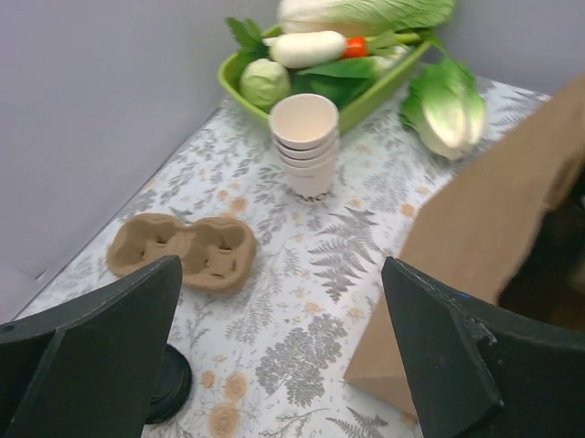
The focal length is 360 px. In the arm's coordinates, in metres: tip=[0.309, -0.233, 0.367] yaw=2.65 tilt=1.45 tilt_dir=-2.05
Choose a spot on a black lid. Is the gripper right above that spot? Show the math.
Black lid: pixel (171, 391)
Where the gripper would land: (325, 389)
Offset right in the picture ≈ -0.183 m
Offset up in the picture ≈ -0.005 m
Picture right, in the arm's axes = (cos(yaw), sin(yaw)) = (cos(2.65), sin(2.65)) = (-0.882, 0.472)
Picture up, in the arm's axes = (-sin(yaw), cos(yaw)) = (-0.472, -0.882)
Move = offset right · picture right + offset up · picture up = -0.183 · (-0.882, 0.472) + (-0.005) · (-0.472, -0.882) = (0.164, -0.082) m
Goal = tip + move = (0.309, -0.233) + (0.164, -0.082) = (0.473, -0.315) m
Length of the move = √(0.164² + (-0.082)²) = 0.183 m
Lined up (within 0.02 m)? 0.183 ≥ 0.02, so no
